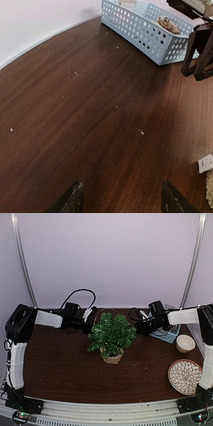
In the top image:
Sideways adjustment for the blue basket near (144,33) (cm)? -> Best guess: 4.6 centimeters to the right.
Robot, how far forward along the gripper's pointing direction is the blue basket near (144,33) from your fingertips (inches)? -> About 11.0 inches, forward only.
